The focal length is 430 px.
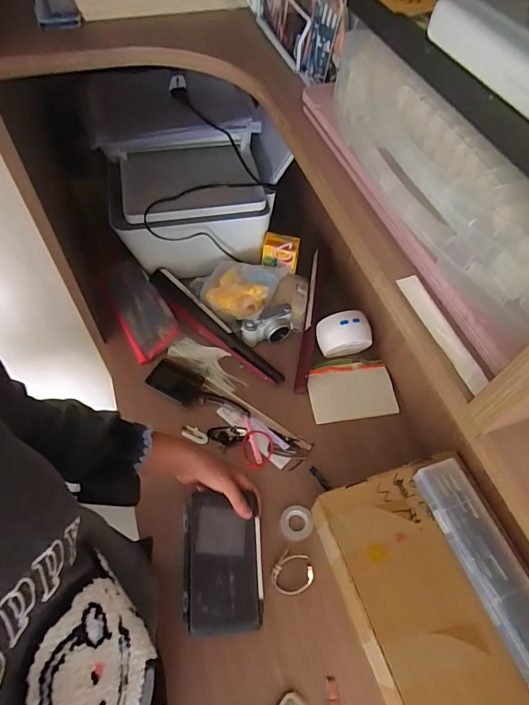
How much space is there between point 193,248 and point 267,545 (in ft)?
1.702

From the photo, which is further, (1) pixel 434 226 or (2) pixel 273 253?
(2) pixel 273 253

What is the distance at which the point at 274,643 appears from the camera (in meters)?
0.545

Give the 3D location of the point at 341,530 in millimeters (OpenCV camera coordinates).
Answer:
(101, 234, 553)

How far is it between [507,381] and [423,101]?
0.189 metres

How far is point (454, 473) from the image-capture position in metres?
0.585

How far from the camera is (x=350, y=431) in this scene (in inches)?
28.77

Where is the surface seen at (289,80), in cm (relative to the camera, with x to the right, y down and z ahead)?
(2.4, -25.7, 41.8)

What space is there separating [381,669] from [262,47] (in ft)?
2.357

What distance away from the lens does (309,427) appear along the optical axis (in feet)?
2.387

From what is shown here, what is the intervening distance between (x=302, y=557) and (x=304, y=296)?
1.543 ft

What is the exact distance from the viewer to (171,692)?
0.525 m

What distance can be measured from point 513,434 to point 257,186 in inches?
27.43

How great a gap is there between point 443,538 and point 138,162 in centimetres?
84.7

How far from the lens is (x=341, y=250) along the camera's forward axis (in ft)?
2.807

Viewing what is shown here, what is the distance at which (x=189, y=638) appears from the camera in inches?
21.76

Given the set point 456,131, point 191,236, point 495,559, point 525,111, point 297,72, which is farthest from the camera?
point 191,236

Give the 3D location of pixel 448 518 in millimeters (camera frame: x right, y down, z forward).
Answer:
(240, 217, 554)

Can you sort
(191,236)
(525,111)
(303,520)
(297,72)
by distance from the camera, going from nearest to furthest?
(525,111) → (297,72) → (303,520) → (191,236)

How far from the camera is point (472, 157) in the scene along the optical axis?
0.250m

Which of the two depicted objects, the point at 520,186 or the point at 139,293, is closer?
the point at 520,186

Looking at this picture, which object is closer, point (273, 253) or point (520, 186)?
point (520, 186)

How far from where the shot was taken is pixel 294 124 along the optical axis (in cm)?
38.1
